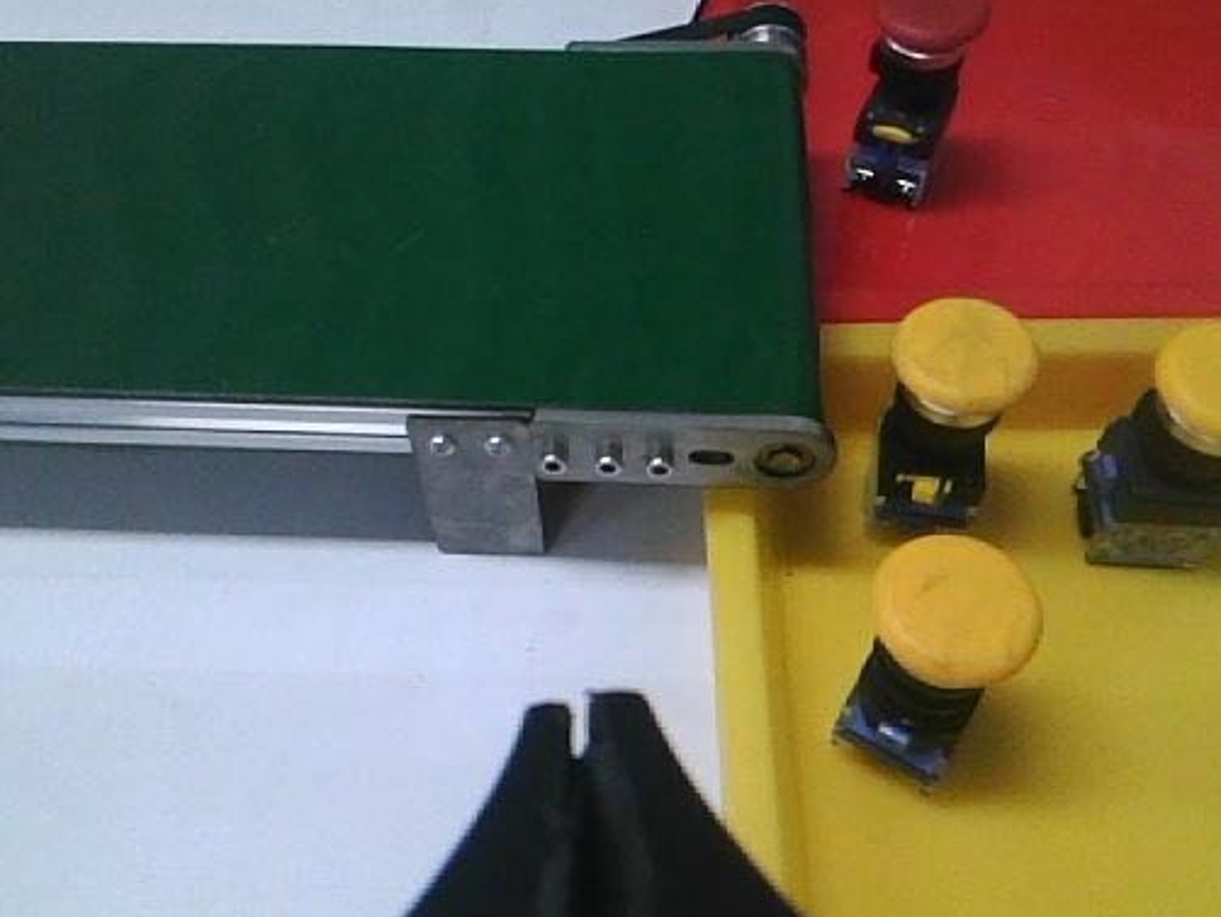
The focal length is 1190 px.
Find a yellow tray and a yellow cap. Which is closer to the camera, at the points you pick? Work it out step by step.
Yellow tray: pixel (1122, 893), depth ≈ 30.8 cm
Yellow cap: pixel (959, 614), depth ≈ 27.1 cm
Compare the depths: 27.1 < 30.8
Closer: yellow cap
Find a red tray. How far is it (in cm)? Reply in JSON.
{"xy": [1154, 147], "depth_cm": 46.5}
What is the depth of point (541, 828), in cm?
8.7
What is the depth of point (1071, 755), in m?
0.33
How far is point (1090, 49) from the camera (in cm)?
49.8
